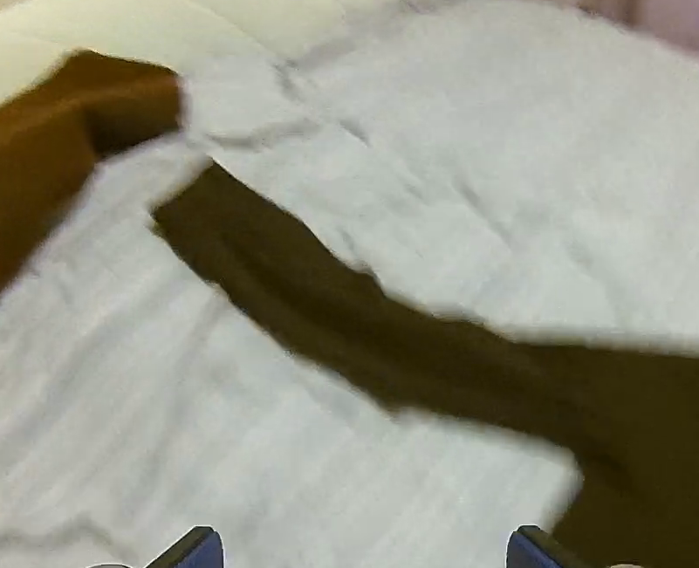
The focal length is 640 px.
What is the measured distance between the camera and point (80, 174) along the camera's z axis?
0.616 meters

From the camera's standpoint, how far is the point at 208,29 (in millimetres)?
965

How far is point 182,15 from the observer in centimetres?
93.6

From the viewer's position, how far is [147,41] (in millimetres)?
899

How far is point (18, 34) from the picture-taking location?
2.579ft
